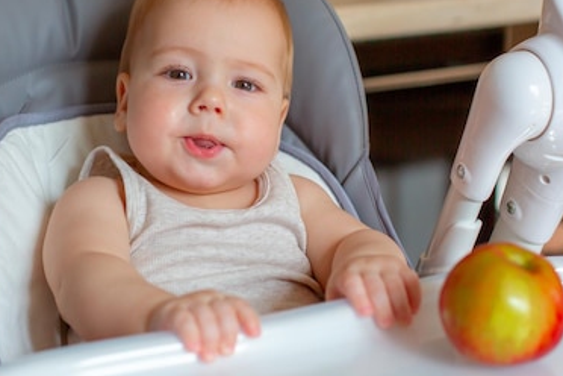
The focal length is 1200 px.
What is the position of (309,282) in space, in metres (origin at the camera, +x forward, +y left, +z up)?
(1.22, -0.03, -0.10)

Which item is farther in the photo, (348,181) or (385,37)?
(385,37)

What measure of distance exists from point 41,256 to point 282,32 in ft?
1.12

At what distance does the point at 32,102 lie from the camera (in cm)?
130

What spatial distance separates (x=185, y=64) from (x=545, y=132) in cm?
37

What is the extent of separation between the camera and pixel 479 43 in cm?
202

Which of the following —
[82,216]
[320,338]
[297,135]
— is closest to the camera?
[320,338]

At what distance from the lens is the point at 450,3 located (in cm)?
189

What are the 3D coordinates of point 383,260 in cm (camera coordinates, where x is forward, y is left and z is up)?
(105, -9, -6)

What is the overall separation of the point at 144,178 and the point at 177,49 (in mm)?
144

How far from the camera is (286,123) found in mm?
1375

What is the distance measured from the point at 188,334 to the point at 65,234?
285 mm

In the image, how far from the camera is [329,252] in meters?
1.22

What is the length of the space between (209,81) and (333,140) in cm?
21

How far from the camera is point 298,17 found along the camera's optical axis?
1341 millimetres

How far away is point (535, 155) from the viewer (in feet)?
3.44

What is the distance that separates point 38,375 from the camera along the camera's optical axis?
0.86m

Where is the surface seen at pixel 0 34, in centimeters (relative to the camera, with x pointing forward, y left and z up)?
(126, 30, 16)

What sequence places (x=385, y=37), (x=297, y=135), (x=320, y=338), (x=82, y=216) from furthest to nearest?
(x=385, y=37) > (x=297, y=135) > (x=82, y=216) > (x=320, y=338)

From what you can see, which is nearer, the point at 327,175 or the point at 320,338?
the point at 320,338

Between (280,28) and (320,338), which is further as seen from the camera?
(280,28)

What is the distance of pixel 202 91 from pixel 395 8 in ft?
2.44

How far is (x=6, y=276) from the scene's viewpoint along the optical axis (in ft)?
3.81
